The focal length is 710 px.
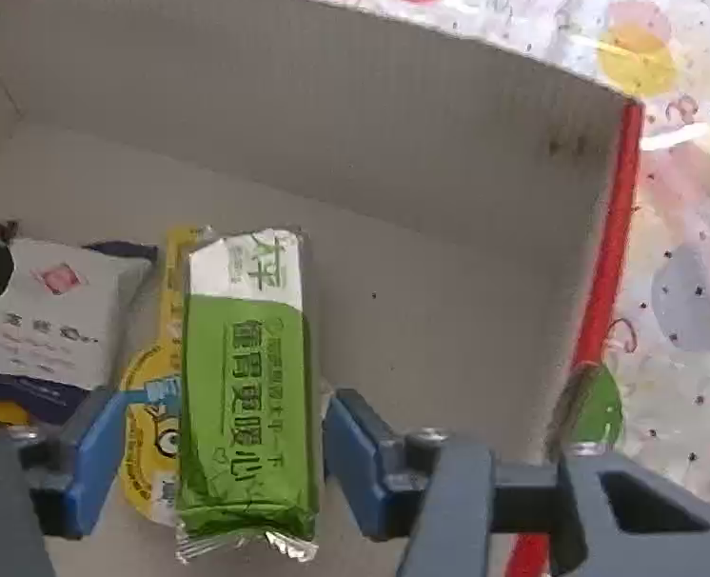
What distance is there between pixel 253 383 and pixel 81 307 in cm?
8.1

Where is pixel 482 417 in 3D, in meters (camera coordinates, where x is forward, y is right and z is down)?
(0.259, 0.048, 0.048)

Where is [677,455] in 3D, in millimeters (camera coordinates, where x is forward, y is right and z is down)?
(252, 127, 65)

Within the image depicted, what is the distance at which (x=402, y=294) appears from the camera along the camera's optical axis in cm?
28.2

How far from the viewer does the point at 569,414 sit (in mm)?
161

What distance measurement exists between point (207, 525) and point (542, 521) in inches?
5.75

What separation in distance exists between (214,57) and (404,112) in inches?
2.91

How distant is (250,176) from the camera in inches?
11.91

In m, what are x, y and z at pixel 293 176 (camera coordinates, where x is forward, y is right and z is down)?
(0.292, -0.025, -0.046)

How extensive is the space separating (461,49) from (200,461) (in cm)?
15.2

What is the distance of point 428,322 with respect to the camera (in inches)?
10.87

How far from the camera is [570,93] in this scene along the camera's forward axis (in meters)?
0.20

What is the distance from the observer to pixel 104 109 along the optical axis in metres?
0.30

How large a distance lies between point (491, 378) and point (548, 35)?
0.19 metres

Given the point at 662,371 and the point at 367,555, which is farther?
the point at 662,371

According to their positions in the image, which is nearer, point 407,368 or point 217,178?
point 407,368

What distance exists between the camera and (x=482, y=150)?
23.8cm

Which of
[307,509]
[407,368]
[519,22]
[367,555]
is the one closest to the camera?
[307,509]

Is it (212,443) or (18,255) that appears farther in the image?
(18,255)

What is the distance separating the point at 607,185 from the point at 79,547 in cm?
21.5

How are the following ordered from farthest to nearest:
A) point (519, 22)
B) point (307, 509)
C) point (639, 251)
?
point (519, 22), point (639, 251), point (307, 509)

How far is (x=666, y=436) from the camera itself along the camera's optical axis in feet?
0.84

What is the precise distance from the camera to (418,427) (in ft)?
0.85
